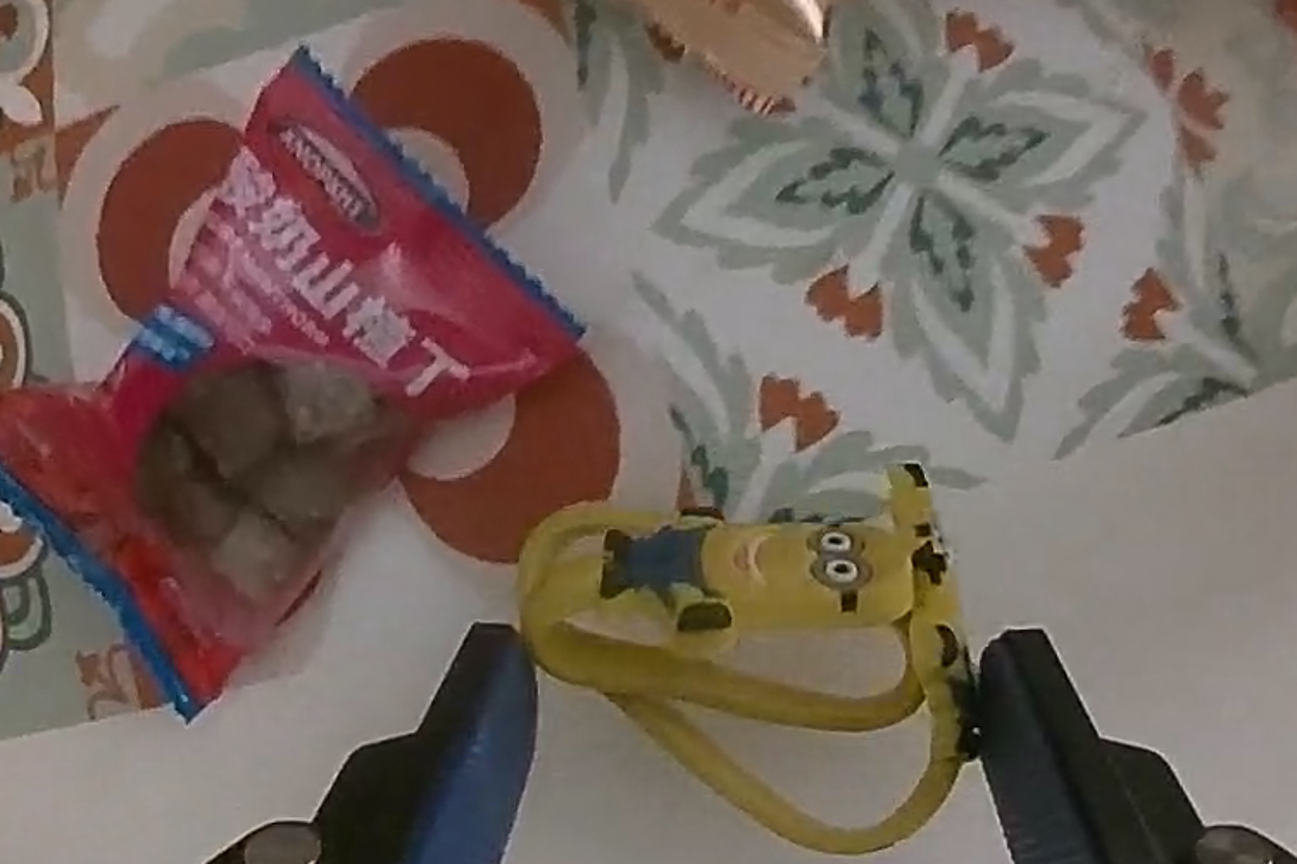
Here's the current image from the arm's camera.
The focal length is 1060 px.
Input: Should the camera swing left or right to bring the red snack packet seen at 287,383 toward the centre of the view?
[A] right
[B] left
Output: [B]
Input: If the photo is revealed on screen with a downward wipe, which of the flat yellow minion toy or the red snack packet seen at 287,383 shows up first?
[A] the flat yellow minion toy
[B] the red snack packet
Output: [B]
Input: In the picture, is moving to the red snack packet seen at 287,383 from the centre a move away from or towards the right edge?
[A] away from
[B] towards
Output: [A]
